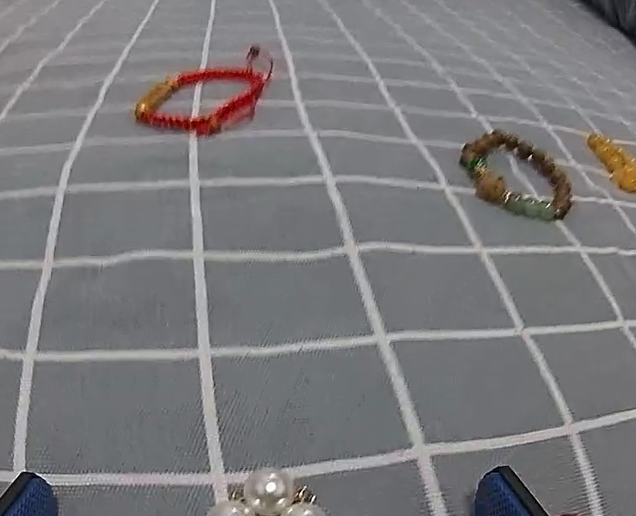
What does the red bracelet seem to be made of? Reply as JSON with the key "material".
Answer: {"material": "braided cord"}
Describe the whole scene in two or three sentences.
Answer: Several pieces of jewellery are spread out on a grey cloth with a white grid, including a red braided bracelet, a brown and green beaded bracelet, and a yellow item at the right edge. At the bottom, part of something with pearly white beads shows between two dark blue gripper tips. A dark object is just visible in the top right corner.
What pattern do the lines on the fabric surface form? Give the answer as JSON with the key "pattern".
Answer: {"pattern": "grid"}
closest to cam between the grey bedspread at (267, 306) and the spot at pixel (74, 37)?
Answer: grey bedspread at (267, 306)
